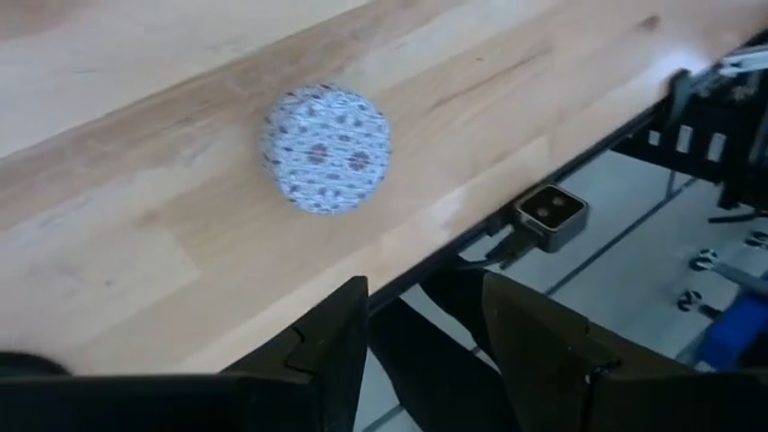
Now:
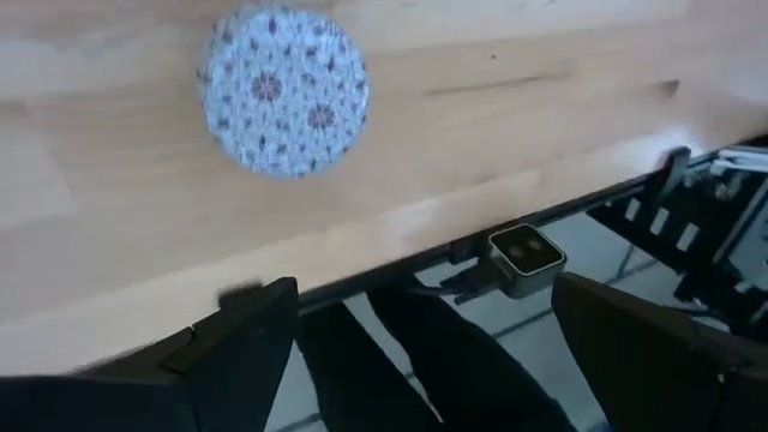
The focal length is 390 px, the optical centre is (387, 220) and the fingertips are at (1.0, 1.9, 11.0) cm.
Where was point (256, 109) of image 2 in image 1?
[313, 172]
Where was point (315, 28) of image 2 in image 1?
[339, 102]
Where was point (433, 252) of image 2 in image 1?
[471, 232]
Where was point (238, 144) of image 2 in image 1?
[307, 200]
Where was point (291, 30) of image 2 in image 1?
[324, 110]
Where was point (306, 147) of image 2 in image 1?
[354, 185]
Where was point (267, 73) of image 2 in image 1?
[315, 145]
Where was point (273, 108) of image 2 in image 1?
[324, 167]
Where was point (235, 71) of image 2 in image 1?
[294, 150]
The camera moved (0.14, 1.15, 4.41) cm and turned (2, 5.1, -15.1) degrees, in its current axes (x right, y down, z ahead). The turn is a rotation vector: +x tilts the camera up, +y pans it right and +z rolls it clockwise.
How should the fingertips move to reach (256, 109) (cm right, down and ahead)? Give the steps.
In image 1: (313, 172)
Lens distortion: small
With the camera's turn undone = (313, 172) rotated by (-2, -5.1, 15.1) degrees = (291, 162)
Shift in y = 162 - 109 = 53 px
Pixels from centre = 162 - 220 = -58 px
Depth = (focal length * move down - pixels from centre * move ahead) / shift = (390 * 1.15 - (-58) * 4.41) / 53 = (448.5 - (-255.78)) / 53 = 704.28 / 53 = 13.3 cm
Right of the camera = (x - centre x) * depth / focal length = (256 - 387) * 13.3 / 390 = -4.5 cm
Down from the camera = (y - centre y) * depth / focal length = (109 - 220) * 13.3 / 390 = -3.8 cm
From the fingertips = (right, down, depth) - fingertips = (-4.5, -3.8, 13.3) - (1.0, 1.9, 11.0) = (-5.5, -5.7, 2.3) cm
Would closing now pinch that exact spot? no
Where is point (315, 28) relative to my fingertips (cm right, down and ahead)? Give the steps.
In image 1: (339, 102)
Lens distortion: small
With the camera's turn undone = (339, 102) rotated by (-2, -5.1, 15.1) degrees = (335, 102)
Shift in y = 102 - 28 = 74 px
Pixels from centre = 102 - 220 = -118 px
Depth = (focal length * move down - pixels from centre * move ahead) / shift = (390 * 1.15 - (-118) * 4.41) / 74 = (448.5 - (-520.38)) / 74 = 968.88 / 74 = 13.1 cm
Right of the camera = (x - centre x) * depth / focal length = (315 - 387) * 13.1 / 390 = -2.4 cm
Down from the camera = (y - centre y) * depth / focal length = (28 - 220) * 13.1 / 390 = -6.4 cm
From the fingertips = (right, down, depth) - fingertips = (-2.4, -6.4, 13.1) - (1.0, 1.9, 11.0) = (-3.4, -8.3, 2.1) cm
Would closing now pinch that exact spot? no
